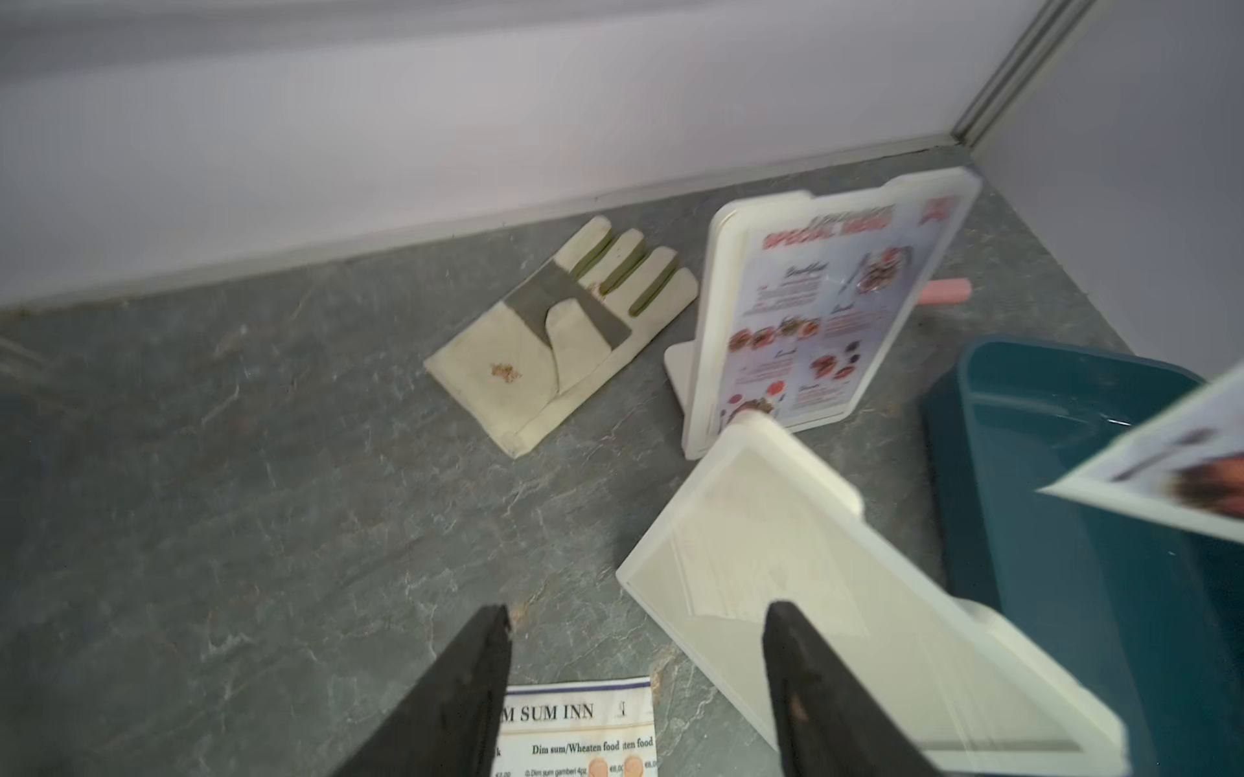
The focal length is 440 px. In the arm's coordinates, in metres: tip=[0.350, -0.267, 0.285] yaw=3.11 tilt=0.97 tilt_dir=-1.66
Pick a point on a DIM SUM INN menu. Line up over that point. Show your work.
DIM SUM INN menu: pixel (580, 730)
Where the gripper would land: (595, 633)
Gap right in the image ≈ -0.008 m
Gap up in the image ≈ -0.056 m
Image right, in the arm's axes = (cos(yaw), sin(yaw)) = (cos(3.11), sin(3.11)) = (-1.000, 0.032)
Image up, in the arm's axes = (-sin(yaw), cos(yaw)) = (-0.032, -1.000)
Move = gap right × image right + gap up × image up = -0.008 × (-1.000, 0.032) + (-0.056) × (-0.032, -1.000) = (0.010, 0.056) m
Target = tip + move = (0.350, -0.267) + (0.010, 0.056) = (0.360, -0.211) m
Distance to move = √(0.010² + 0.056²) = 0.057 m
Lined up already (within 0.02 m)? 0.057 ≥ 0.02, so no
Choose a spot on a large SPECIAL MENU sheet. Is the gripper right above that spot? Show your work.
Large SPECIAL MENU sheet: pixel (831, 270)
Where the gripper would land: (595, 633)
Gap right in the image ≈ 0.137 m
Gap up in the image ≈ 0.188 m
Image right, in the arm's axes = (cos(yaw), sin(yaw)) = (cos(3.11), sin(3.11)) = (-1.000, 0.032)
Image up, in the arm's axes = (-sin(yaw), cos(yaw)) = (-0.032, -1.000)
Move = gap right × image right + gap up × image up = 0.137 × (-1.000, 0.032) + 0.188 × (-0.032, -1.000) = (-0.143, -0.184) m
Target = tip + move = (0.350, -0.267) + (-0.143, -0.184) = (0.207, -0.451) m
Distance to move = √((-0.143)² + (-0.184)²) = 0.233 m
Lined up (within 0.02 m)? 0.233 ≥ 0.02, so no
